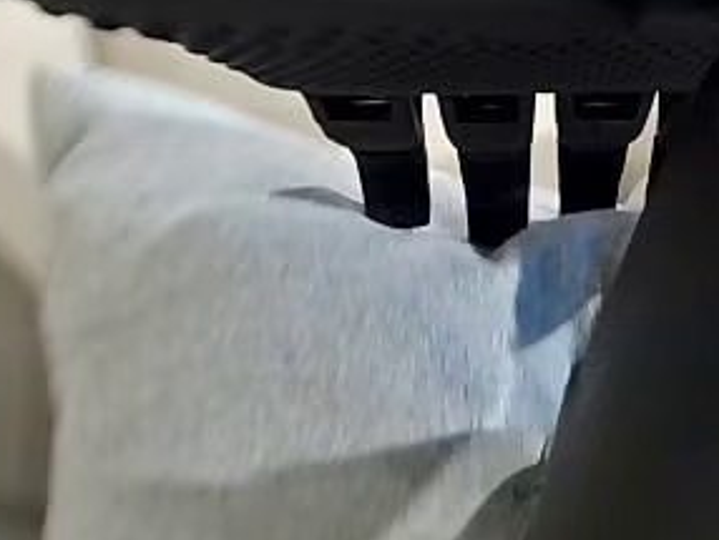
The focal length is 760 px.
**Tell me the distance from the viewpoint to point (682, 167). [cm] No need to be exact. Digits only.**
8

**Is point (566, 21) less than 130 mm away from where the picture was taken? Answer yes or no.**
yes

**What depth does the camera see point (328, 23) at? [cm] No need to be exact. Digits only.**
7

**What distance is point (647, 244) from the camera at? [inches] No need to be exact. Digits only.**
3

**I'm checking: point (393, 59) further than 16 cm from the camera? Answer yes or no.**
no

